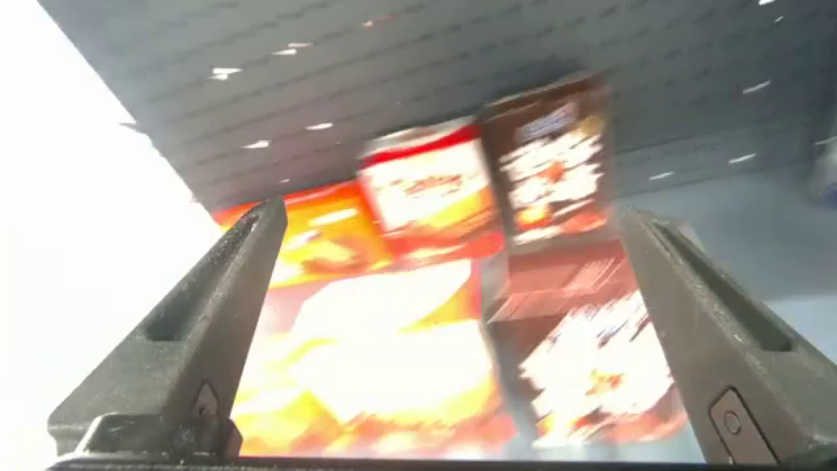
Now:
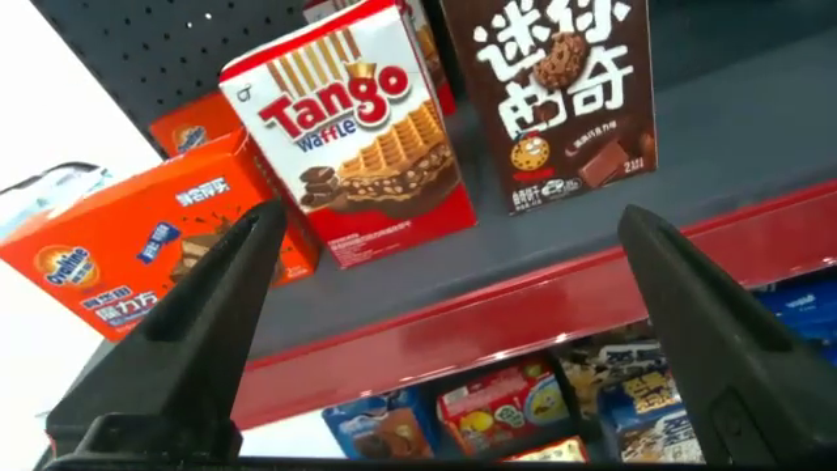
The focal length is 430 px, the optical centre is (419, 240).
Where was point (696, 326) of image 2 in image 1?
on the gripper
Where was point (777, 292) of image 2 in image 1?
hidden
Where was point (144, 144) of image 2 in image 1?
[206, 225]
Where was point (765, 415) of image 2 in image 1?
on the gripper
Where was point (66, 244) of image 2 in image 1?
hidden
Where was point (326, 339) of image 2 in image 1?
out of view
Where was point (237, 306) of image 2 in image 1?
on the gripper
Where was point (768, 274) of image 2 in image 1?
out of view
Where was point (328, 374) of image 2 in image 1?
out of view
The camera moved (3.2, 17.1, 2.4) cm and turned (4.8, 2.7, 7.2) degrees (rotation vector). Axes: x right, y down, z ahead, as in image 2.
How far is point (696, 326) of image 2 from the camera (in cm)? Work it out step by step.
Same point in image 1: it moves with the camera, so can't triangulate
Depth by eye: about 8.5 cm
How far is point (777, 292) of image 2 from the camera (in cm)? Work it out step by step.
Same point in image 1: hidden, so can't triangulate
Depth by eye: about 47.4 cm
